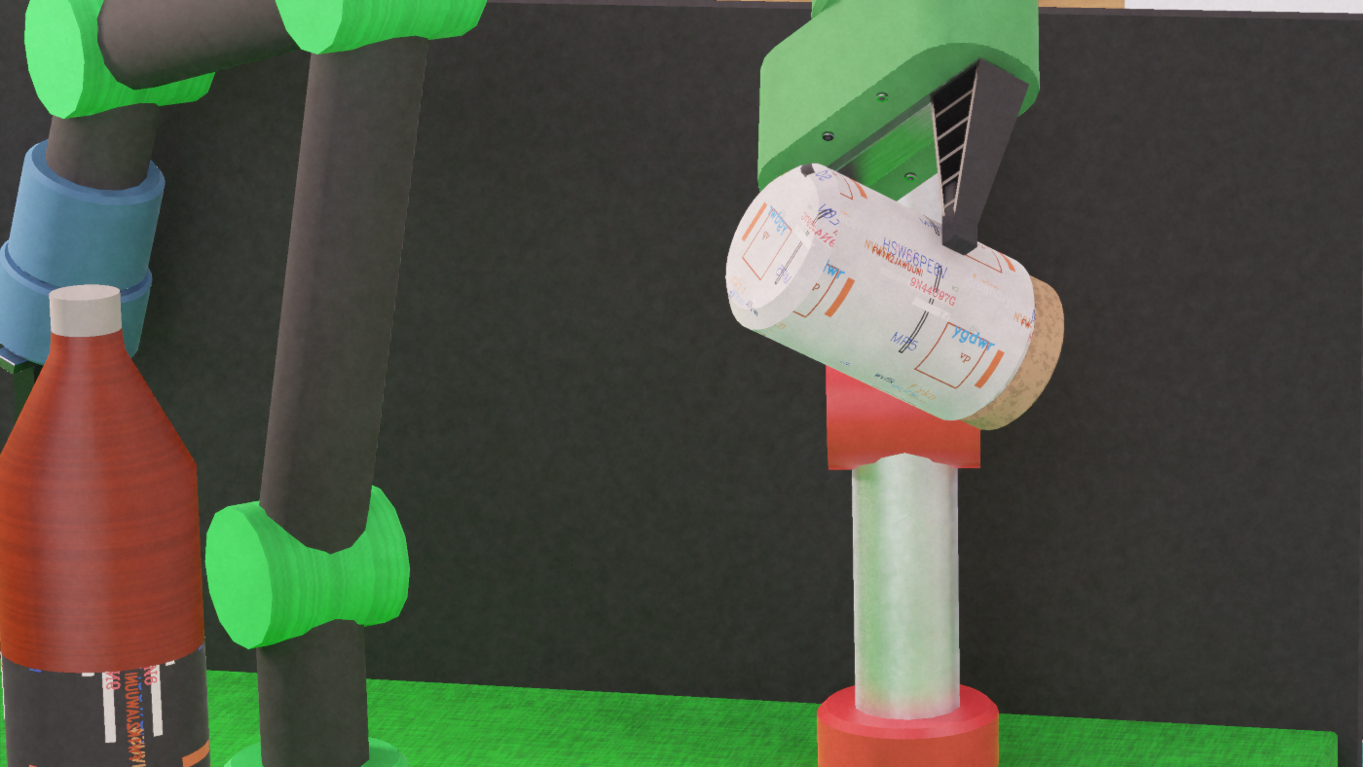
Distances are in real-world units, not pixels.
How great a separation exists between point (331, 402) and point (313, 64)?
0.164 meters

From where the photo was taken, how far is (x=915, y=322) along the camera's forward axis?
197.7 centimetres

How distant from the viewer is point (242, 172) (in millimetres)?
2633

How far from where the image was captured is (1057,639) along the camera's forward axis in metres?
2.583

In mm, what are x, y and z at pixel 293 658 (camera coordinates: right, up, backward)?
(-182, -129, -2402)

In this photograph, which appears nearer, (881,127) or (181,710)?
(881,127)

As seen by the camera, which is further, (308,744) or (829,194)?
(308,744)

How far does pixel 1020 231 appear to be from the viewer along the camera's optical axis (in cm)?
253.7

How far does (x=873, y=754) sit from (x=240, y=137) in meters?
0.470

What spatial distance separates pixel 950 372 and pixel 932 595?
485mm

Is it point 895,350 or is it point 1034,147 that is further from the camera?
point 1034,147

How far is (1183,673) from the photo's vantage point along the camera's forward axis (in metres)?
2.571

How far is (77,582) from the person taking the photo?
216.5cm

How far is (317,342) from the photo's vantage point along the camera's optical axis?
91.81 inches

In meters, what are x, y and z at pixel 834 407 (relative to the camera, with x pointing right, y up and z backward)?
(0.073, -0.011, -2.436)

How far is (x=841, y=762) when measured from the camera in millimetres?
2481

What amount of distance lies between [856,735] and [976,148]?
1.781 feet
